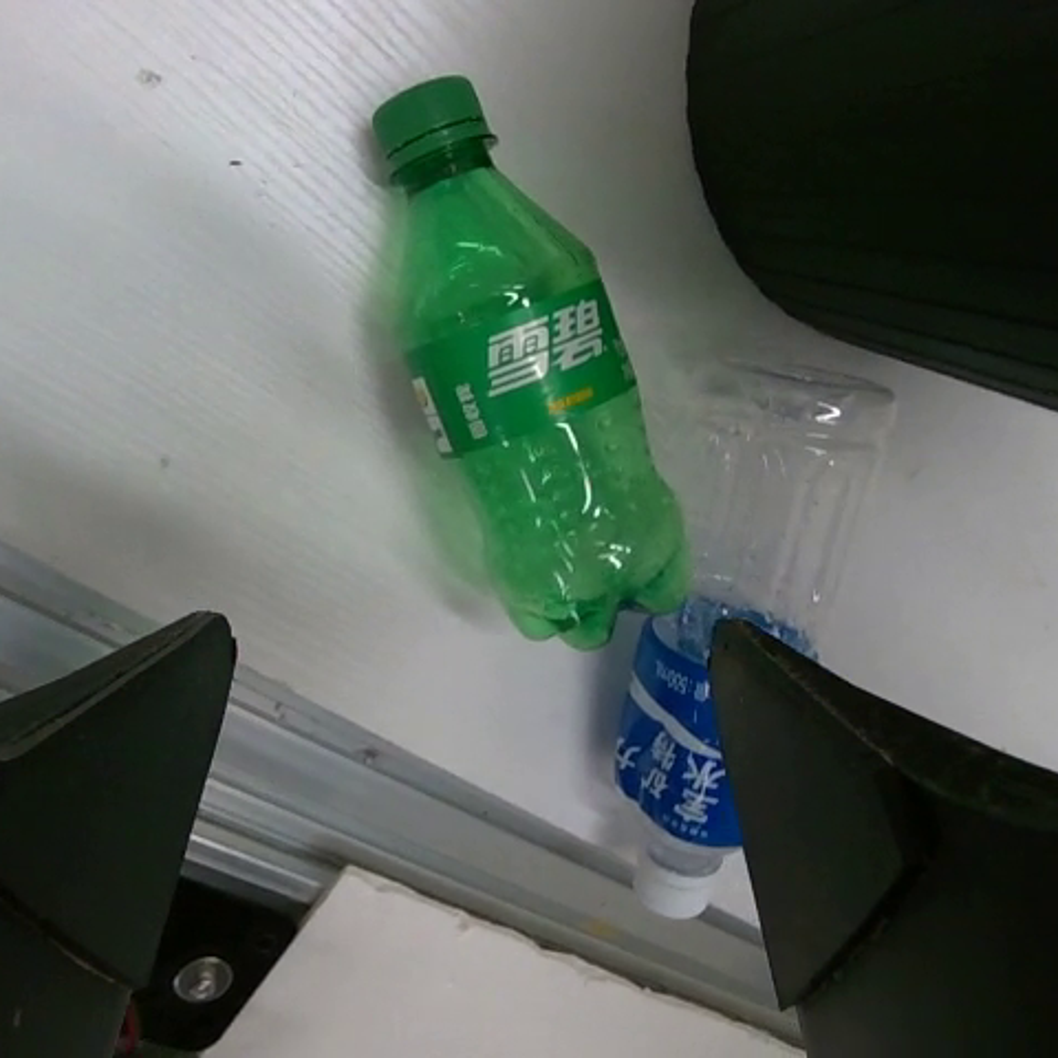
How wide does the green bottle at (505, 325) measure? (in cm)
Something like 5.8 cm.
